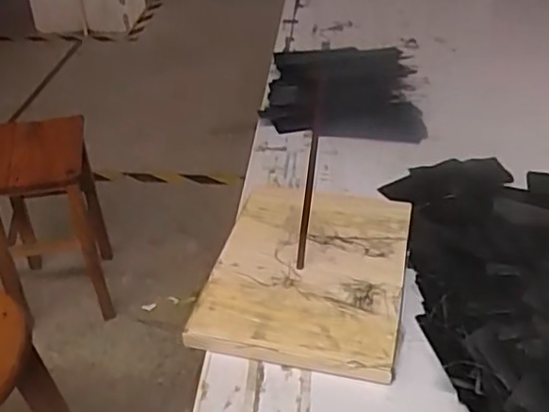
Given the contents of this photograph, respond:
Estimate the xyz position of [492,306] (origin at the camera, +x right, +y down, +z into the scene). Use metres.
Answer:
(0.173, 0.080, 0.508)

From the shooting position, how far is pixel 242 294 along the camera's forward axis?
607 millimetres

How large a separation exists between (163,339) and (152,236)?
0.554 m

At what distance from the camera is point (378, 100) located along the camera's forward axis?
3.151ft

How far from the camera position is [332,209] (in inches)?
28.14

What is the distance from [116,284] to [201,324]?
1277 millimetres

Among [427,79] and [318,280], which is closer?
[318,280]

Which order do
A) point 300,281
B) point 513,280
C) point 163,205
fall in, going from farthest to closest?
1. point 163,205
2. point 300,281
3. point 513,280

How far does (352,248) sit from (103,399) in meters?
1.095

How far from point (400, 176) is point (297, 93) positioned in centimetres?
22.4

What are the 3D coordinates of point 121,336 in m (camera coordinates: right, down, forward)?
(-0.400, 0.338, 1.627)

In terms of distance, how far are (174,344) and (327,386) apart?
1.075 meters

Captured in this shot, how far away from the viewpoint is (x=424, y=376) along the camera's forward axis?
55.1cm

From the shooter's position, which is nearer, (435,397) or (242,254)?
(435,397)

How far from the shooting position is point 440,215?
0.715 m

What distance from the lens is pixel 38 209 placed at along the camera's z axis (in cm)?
184.0

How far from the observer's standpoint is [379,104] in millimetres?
953

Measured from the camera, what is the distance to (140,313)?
67.62 inches

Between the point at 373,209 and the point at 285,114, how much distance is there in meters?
0.266

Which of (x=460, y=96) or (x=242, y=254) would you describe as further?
(x=460, y=96)

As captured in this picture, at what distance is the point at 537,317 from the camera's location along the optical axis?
49.5 centimetres

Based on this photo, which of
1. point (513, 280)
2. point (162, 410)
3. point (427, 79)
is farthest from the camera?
point (162, 410)

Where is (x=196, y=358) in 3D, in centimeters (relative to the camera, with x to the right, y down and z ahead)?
(-19.1, 37.2, 153.4)
